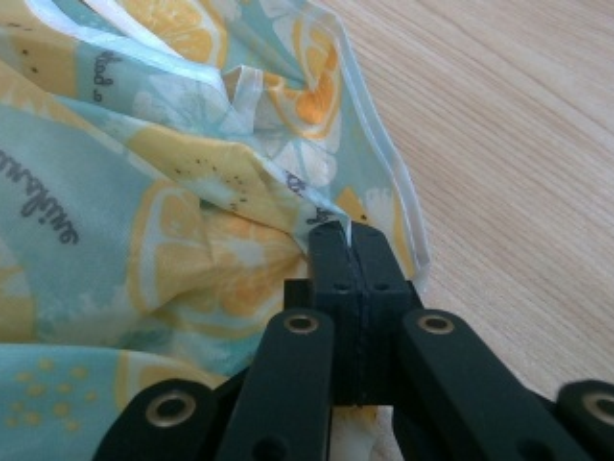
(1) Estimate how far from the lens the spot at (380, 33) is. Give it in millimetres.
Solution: That's 148 mm.
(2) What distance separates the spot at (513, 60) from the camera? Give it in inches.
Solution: 5.7 in from the camera.
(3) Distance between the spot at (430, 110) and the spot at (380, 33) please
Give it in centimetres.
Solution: 3.6 cm or so.
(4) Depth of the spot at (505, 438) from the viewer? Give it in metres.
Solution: Depth: 0.047 m.
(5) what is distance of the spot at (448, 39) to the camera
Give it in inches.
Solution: It's 5.8 in away.
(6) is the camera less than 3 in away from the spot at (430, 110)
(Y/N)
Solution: N
